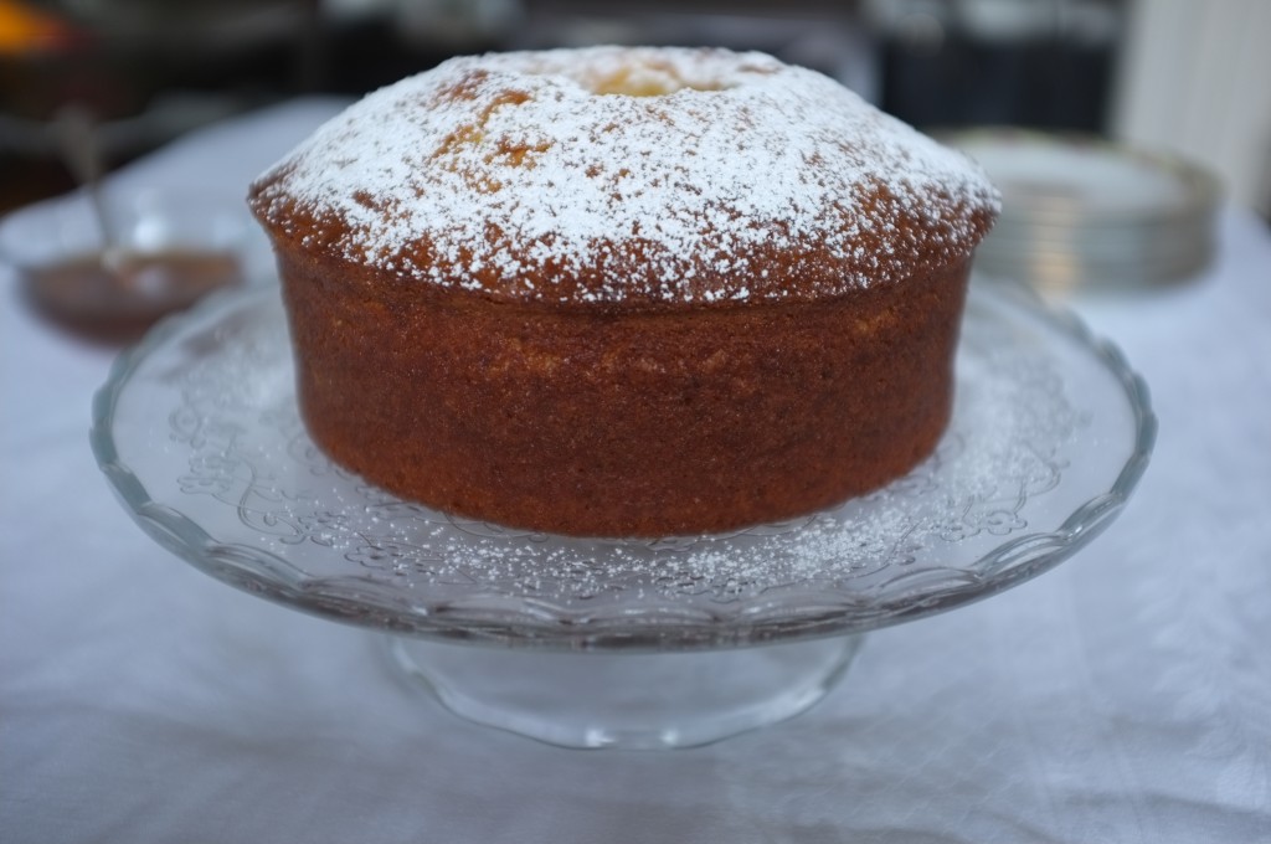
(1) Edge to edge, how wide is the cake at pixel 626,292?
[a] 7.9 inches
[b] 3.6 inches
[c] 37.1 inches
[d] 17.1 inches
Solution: [a] 7.9 inches
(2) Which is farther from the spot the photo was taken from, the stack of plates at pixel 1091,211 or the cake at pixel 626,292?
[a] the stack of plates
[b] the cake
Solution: [a] the stack of plates
